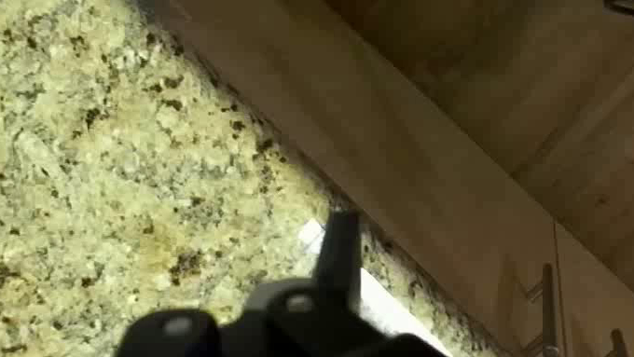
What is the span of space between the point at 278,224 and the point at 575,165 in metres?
0.958

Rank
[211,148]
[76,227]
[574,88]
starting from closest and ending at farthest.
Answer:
1. [211,148]
2. [76,227]
3. [574,88]

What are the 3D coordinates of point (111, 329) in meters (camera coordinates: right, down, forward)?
(-0.125, 0.094, 0.454)

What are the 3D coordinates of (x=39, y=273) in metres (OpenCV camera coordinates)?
(-0.171, 0.059, 0.463)

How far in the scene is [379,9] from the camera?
4.251 feet

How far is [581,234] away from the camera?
4.066ft

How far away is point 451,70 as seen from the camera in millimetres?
1270

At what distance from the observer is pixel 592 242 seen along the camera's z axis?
4.049 feet

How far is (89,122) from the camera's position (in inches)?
17.10

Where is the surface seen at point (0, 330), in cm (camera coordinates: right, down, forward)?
(-20.0, 9.7, 48.0)

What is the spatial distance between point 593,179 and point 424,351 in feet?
4.015

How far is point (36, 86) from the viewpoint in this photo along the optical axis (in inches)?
17.39

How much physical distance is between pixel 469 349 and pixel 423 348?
30.0 cm

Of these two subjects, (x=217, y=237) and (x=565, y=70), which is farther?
(x=565, y=70)

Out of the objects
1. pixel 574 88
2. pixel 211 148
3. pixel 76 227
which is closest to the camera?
pixel 211 148

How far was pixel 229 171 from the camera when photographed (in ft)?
1.345

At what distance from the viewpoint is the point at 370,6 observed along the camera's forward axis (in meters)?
1.301

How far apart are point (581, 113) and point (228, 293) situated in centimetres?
96.2

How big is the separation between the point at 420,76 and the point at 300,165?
0.937 m

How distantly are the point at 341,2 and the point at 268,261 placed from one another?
3.239 feet

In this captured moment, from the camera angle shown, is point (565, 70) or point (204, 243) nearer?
point (204, 243)

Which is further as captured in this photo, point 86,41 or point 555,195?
point 555,195

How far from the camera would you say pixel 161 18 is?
434 mm
